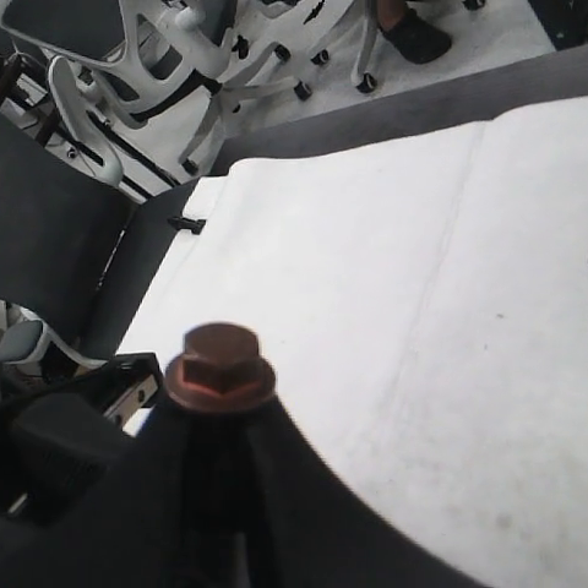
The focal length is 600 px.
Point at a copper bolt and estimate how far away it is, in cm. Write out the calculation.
Pixel: (221, 374)
Endpoints: (168, 368), (271, 368)
Size in the image = 271 - 168 = 103 px
Real size ~ 1.8 cm
Depth = focal length * real size / size in the image = 600 * 1.8 / 103 = 10.5 cm
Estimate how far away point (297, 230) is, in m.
0.616
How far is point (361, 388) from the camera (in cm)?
46.1
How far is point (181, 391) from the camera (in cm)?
10.3
